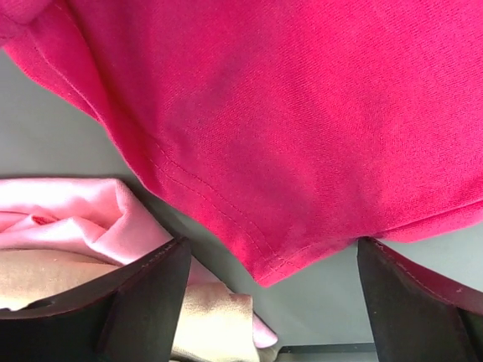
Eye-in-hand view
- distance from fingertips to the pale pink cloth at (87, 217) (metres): 0.09
